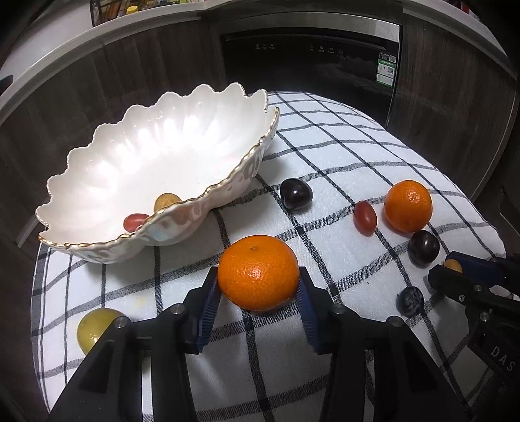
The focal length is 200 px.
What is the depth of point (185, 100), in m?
0.252
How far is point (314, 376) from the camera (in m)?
0.088
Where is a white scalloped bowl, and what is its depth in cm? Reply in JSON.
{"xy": [136, 155], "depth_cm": 24.7}
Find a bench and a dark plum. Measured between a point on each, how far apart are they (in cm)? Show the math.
Bench: pixel (341, 155), depth ≈ 21.0 cm
Dark plum: pixel (295, 193), depth ≈ 15.6 cm
Offset in the image plane ≈ 8.7 cm
Depth offset = 21.0 − 15.6 = 5.4 cm
Distance = √(offset in the image plane² + depth offset²) = √(8.7² + 5.4²) = 10.2 cm
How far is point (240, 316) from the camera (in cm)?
11.8
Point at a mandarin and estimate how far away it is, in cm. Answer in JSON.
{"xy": [258, 272], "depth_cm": 9.5}
